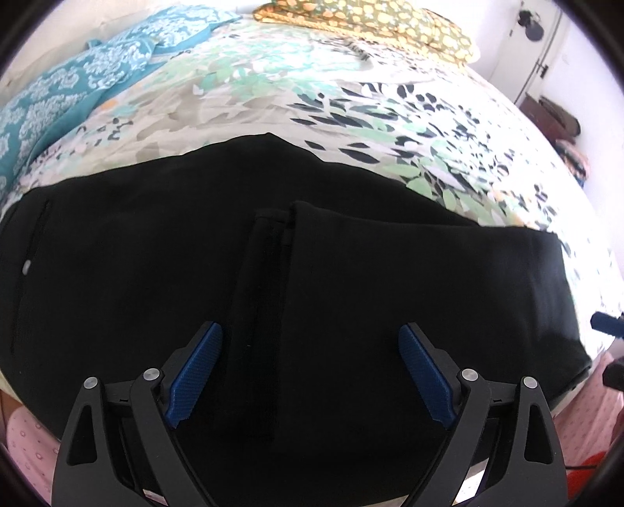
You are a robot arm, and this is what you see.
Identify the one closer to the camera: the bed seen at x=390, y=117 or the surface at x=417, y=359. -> That's the surface at x=417, y=359.
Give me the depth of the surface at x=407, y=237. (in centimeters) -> Its depth is about 13.3cm.
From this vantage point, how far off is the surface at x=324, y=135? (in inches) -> That's 9.3in.
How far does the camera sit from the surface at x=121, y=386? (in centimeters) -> About 5.5cm from the camera.
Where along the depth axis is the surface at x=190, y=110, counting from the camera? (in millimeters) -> The surface at x=190, y=110 sits about 247mm away.
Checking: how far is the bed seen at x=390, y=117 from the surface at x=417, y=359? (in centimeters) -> Approximately 33.1cm.
